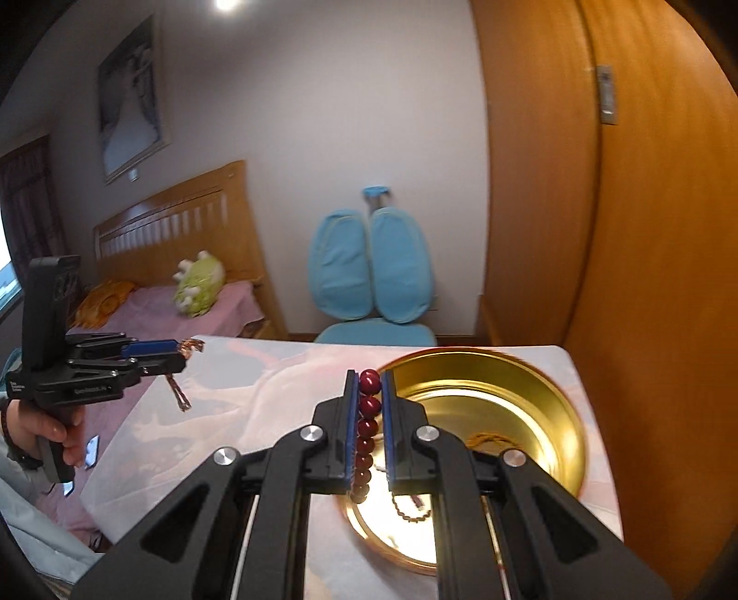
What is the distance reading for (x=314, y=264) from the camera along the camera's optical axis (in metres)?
0.97

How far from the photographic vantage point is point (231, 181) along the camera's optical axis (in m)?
1.13

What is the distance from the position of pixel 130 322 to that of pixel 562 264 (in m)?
1.85

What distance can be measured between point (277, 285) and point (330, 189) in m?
0.61

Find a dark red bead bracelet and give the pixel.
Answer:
(366,427)

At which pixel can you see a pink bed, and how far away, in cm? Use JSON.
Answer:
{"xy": [152, 309], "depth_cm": 121.4}

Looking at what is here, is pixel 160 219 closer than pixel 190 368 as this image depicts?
No

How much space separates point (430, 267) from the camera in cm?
92.0

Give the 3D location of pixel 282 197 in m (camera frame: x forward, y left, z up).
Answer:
(1.204, 0.416, 0.505)

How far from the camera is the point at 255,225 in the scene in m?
1.30

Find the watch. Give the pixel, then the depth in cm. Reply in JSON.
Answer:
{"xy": [177, 392], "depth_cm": 20.0}

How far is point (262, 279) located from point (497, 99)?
1.31 metres

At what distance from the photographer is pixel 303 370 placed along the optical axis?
0.46 metres

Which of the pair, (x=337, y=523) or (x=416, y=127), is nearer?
(x=337, y=523)

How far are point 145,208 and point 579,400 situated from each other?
2117 mm

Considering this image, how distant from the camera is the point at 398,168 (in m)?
1.07

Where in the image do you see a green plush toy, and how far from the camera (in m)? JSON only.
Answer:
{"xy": [198, 281], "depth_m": 1.054}

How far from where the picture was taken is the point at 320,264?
97.5cm

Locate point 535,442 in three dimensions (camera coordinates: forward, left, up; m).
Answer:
(0.280, -0.204, -0.171)

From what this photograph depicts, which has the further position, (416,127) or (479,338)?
(479,338)

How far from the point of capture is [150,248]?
4.499 feet
